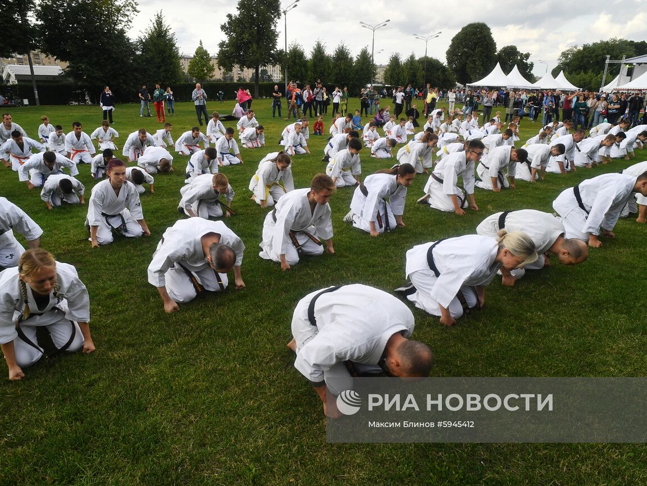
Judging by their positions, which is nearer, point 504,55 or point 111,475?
point 111,475

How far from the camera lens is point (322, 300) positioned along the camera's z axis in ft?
9.90

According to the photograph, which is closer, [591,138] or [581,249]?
[581,249]

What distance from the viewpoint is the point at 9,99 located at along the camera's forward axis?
32696 mm

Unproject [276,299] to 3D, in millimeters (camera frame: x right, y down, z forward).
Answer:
(-588, 700, 4901)

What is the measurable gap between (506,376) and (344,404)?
160 cm

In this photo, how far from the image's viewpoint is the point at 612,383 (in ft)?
11.6

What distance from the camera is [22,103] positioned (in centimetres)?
3332

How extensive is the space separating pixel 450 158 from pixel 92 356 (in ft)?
22.4

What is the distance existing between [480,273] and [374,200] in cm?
293

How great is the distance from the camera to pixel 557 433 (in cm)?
307

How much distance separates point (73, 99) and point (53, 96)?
1.57 m

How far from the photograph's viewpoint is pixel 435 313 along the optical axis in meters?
4.42

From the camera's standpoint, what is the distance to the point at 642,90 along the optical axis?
1105 inches

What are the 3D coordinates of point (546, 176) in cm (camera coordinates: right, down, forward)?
(641, -190, 1114)

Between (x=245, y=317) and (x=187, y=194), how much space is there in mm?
3759

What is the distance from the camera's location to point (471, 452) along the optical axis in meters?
2.96

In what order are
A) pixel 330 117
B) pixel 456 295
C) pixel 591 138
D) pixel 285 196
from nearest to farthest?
pixel 456 295
pixel 285 196
pixel 591 138
pixel 330 117

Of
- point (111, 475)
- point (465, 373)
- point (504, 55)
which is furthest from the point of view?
point (504, 55)

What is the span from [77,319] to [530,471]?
13.1ft

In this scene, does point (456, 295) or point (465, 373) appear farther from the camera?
point (456, 295)

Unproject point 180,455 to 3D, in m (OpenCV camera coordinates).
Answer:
(-1.04, 1.56, 2.89)

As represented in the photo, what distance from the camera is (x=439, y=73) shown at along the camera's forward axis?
6592cm
